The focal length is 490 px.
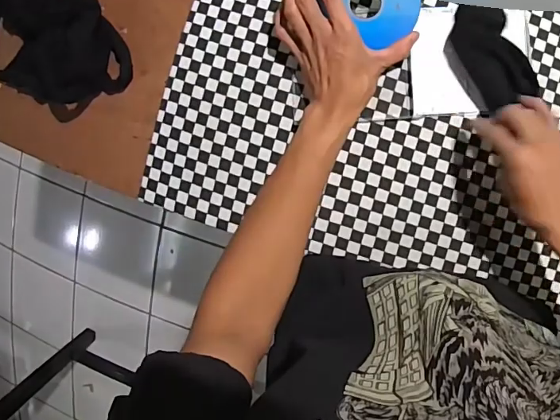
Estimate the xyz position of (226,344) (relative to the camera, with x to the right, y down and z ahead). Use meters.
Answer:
(-0.044, 0.102, 0.365)

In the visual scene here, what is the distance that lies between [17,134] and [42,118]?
0.177 ft

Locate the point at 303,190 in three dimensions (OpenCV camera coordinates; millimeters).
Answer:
(22, -19, 463)

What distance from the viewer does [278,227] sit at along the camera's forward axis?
44.3 centimetres

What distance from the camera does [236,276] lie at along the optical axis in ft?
1.340

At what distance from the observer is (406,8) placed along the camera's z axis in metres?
0.470

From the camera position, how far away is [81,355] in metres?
1.517

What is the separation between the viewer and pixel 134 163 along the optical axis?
58.0cm

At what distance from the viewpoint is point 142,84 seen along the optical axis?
564 mm

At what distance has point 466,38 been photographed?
0.476 meters

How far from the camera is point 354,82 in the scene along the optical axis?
0.479m

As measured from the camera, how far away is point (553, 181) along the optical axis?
39.3 centimetres

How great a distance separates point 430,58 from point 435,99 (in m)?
0.045

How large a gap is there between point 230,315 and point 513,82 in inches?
14.67

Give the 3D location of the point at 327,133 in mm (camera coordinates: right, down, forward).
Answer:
(47, -76, 481)
